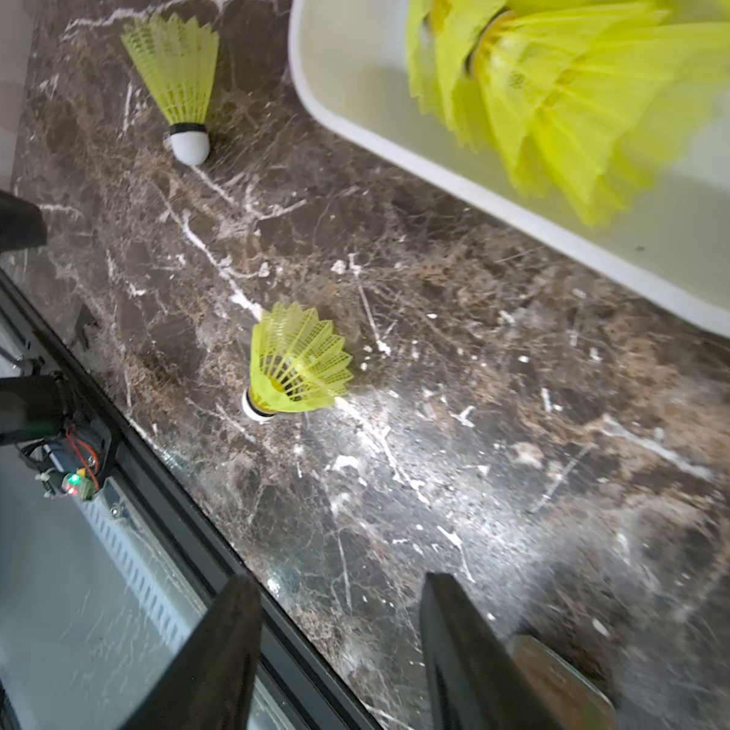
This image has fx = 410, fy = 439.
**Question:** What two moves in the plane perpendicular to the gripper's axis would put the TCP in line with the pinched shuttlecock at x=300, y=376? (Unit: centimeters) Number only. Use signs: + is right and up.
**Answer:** (-2.6, -2.9)

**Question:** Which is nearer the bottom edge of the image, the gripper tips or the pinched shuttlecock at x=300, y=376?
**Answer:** the gripper tips

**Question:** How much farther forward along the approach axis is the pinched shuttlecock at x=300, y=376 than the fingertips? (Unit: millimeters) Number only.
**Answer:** 155

